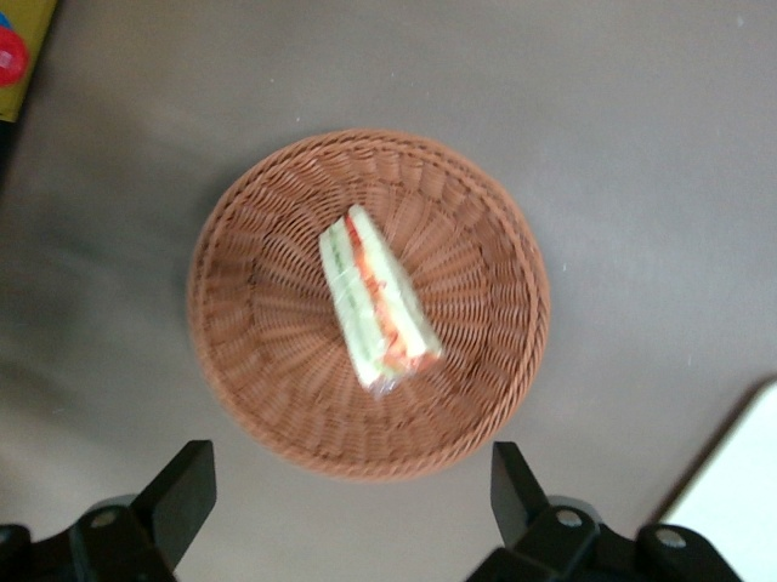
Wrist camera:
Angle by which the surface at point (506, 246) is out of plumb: 24°
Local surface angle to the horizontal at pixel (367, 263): 44°
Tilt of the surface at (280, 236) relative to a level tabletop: 7°
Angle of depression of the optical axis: 78°
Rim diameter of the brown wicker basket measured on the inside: 27 cm
